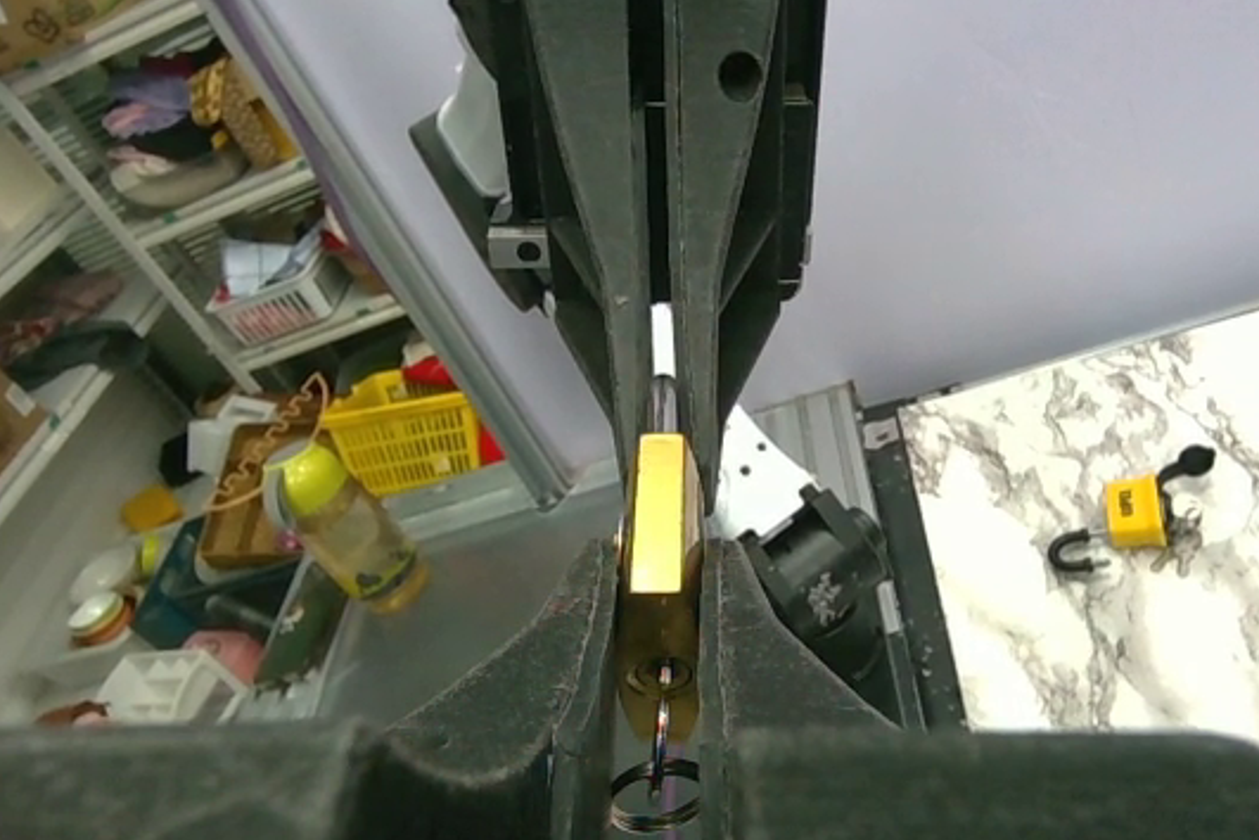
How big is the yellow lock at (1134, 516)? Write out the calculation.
Real size ≈ 4.5 cm
Edges: (1130, 480), (1139, 546)
Size in the image = √((1139 − 1130)² + (546 − 480)²) = 67 px
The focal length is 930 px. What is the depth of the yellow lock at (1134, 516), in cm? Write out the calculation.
Distance from the camera = focal length × real size / size in the image = 930 × 4.5 / 67 = 62.5 cm
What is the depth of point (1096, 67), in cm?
66.9
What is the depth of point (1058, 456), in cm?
70.4
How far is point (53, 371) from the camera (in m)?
2.207
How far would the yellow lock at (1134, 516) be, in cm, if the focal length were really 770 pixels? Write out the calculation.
Distance from the camera = focal length × real size / size in the image = 770 × 4.5 / 67 = 51.7 cm
